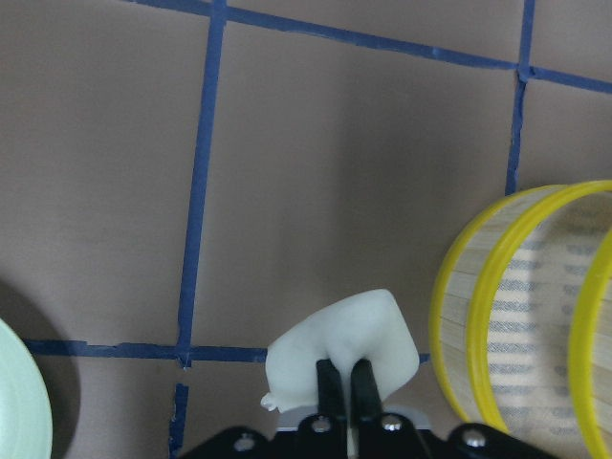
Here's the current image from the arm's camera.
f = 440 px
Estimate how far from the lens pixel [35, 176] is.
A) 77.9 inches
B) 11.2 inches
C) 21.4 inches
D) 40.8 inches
B)
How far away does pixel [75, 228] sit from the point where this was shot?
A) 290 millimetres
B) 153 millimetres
A)
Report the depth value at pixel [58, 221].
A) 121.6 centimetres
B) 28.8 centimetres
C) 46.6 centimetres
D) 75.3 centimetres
B)
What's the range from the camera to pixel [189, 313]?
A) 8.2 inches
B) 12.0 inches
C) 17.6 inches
B)
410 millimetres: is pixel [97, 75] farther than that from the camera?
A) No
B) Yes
A)
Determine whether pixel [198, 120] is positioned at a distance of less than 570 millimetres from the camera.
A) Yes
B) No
A)
